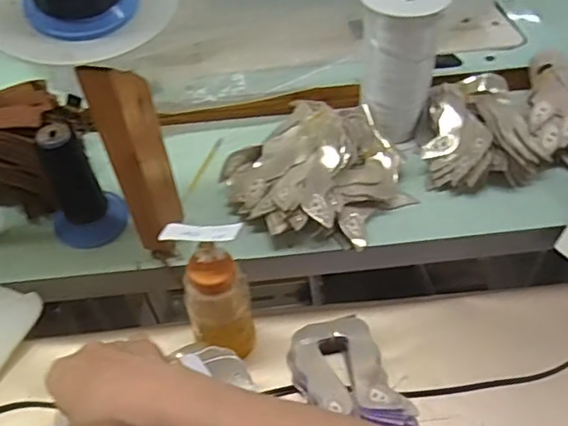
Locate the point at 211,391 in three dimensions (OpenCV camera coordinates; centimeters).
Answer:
(-3.8, 9.5, 30.1)

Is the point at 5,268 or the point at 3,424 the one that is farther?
the point at 5,268

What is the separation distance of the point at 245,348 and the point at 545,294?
0.28m

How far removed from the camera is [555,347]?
19.26 inches

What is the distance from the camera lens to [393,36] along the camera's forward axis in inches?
21.10

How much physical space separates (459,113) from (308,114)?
152mm

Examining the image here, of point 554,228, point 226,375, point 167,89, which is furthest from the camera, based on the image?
point 167,89

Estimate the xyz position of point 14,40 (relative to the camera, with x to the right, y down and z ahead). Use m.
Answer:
(-0.165, -0.105, 0.360)

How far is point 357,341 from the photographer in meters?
0.47

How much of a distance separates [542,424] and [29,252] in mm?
479

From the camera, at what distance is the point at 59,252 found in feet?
1.78

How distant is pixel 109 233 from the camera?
1.795ft

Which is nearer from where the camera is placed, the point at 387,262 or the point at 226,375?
the point at 226,375

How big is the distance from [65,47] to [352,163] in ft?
0.94

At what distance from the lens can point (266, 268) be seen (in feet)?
1.81

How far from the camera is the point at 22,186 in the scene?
550 mm

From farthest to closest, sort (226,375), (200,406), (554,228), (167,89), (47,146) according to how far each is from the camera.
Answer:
(167,89) → (554,228) → (47,146) → (226,375) → (200,406)

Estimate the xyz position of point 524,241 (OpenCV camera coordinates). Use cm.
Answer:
(22.3, 2.7, 52.8)

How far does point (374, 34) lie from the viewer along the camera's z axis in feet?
1.79

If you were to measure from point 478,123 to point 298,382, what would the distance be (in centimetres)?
30.4

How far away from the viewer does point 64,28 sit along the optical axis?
1.221 feet

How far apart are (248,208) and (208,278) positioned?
13.2 centimetres

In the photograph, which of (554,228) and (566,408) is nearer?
(566,408)
